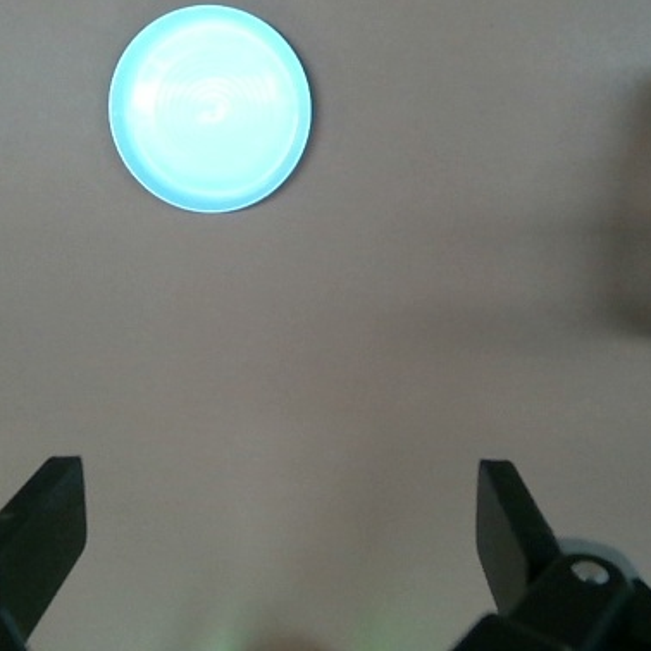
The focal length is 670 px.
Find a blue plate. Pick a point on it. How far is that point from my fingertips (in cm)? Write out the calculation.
Where the fingertips would meet: pixel (280, 497), depth ≈ 16.4 cm
Blue plate: pixel (210, 107), depth ≈ 61.1 cm
Ahead = object depth − fingertip depth = 61.1 − 16.4 = 44.7 cm
Right of the fingertips ≈ -9.2 cm
Down from the fingertips ≈ -18.8 cm
Total distance = √(ahead² + right² + down²) = √(44.7² + (-9.2)² + (-18.8)²) = 49.4 cm
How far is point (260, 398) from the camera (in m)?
0.660
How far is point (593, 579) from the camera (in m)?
0.102
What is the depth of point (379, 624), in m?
0.693
